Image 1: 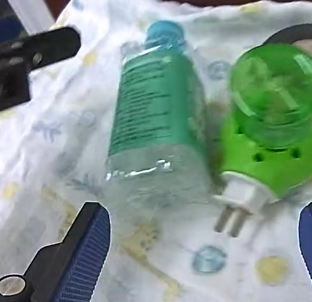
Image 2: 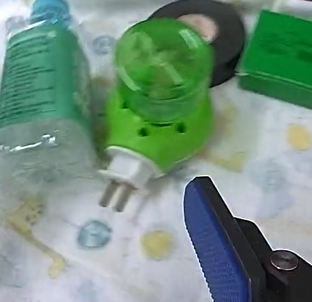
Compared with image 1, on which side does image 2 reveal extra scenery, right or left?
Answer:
right
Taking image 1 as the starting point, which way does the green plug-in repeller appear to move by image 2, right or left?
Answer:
left
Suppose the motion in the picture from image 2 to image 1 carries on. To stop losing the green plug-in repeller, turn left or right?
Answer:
right
